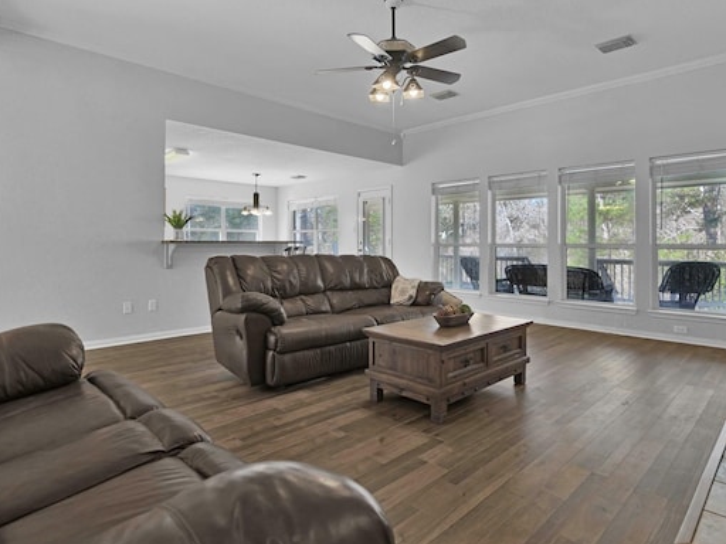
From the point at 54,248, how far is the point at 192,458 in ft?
12.8

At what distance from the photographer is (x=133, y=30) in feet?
13.1

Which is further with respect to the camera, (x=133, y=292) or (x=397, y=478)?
(x=133, y=292)

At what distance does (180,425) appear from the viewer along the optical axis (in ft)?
4.76

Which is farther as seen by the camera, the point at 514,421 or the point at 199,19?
the point at 199,19

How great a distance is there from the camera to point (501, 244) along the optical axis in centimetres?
659

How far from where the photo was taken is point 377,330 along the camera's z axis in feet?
10.1

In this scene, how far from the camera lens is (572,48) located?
14.6 feet

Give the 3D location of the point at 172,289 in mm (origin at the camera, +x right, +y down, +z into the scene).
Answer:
(-2194, 202, 5079)

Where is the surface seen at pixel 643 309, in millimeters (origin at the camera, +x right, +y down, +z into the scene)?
(3231, 432, 5239)

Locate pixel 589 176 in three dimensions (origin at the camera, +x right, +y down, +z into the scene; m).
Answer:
(2.86, -1.21, 5.69)

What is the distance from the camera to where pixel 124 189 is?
15.2 ft

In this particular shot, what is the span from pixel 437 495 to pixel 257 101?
16.8ft

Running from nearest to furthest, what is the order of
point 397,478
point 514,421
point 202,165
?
point 397,478 < point 514,421 < point 202,165

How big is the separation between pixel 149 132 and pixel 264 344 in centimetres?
297

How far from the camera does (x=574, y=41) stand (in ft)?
14.1

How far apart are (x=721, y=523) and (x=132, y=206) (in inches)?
201

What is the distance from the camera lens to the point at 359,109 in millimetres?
6397

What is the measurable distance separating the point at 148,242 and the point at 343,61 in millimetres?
2891

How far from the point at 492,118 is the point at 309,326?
4.64 m

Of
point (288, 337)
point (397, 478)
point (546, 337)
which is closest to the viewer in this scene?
point (397, 478)

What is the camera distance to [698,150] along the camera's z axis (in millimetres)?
4807
